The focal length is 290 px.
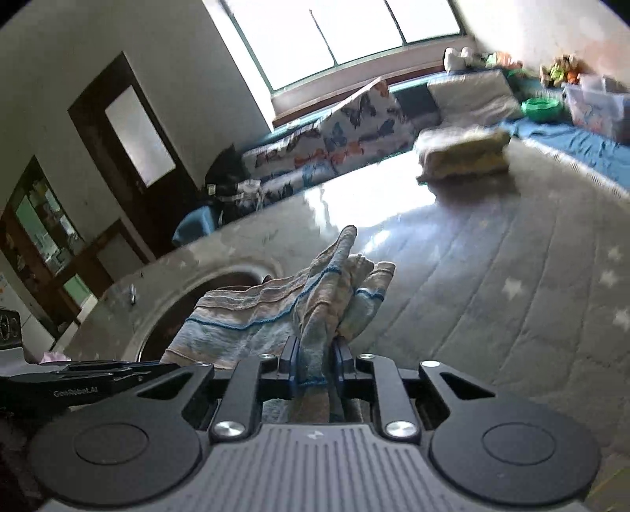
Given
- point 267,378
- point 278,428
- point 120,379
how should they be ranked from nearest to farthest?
point 278,428 < point 267,378 < point 120,379

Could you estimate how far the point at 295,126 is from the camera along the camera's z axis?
1.943 m

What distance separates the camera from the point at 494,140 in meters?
0.364

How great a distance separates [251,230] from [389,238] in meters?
0.335

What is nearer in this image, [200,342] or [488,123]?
[200,342]

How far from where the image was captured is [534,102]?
1.214 m

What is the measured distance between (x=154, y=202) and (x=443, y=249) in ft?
10.102

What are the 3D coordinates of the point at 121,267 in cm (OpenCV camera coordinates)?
(-226.8, -6.0, 292.1)

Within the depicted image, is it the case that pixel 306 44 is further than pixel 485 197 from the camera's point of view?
Yes

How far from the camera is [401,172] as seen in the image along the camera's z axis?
1.687 feet

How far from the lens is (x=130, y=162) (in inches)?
100.89

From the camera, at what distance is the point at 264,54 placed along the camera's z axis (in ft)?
7.614

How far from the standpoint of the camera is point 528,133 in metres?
1.152

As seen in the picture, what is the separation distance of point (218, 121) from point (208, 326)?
7.614 ft

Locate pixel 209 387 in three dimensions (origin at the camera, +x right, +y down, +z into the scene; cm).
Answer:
(-3.2, 3.5, 8.0)

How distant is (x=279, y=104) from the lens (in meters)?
2.498

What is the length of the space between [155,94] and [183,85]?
28.2 cm
